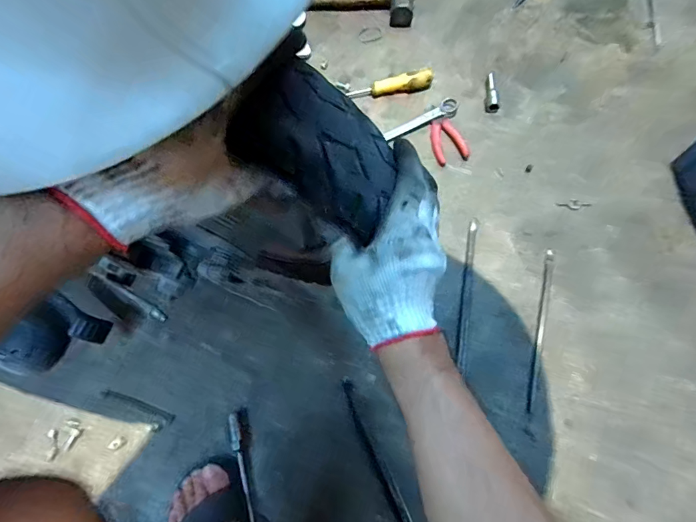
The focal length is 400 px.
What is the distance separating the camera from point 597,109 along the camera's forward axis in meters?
0.733

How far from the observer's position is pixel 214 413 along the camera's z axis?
0.586 m

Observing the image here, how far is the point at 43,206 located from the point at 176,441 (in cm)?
48.8

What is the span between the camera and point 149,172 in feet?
0.681

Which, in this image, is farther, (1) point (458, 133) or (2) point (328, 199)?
(1) point (458, 133)

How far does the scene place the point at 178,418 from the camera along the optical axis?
58.4 cm

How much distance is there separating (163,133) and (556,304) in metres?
0.612

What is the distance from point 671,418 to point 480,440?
466 mm

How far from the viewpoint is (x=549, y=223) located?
66.0 centimetres

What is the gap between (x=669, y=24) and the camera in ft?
2.603

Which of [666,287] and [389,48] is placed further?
[389,48]

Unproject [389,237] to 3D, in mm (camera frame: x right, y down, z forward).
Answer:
(30, -17, 291)

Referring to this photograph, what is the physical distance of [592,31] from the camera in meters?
0.797

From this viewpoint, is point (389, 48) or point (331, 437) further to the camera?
point (389, 48)

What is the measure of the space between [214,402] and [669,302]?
70.3 centimetres

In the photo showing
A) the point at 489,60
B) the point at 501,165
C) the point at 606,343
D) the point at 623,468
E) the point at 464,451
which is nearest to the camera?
the point at 464,451

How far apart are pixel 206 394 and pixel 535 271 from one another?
54.0 cm

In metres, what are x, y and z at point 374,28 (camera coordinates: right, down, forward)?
(0.054, -0.477, 0.815)

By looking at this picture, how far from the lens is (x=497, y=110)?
0.740m

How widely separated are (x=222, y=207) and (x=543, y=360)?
1.735 ft

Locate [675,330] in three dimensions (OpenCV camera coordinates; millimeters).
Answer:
(489, 103, 593)

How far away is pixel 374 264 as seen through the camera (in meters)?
0.294

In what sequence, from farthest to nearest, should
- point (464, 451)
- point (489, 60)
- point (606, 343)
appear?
point (489, 60)
point (606, 343)
point (464, 451)
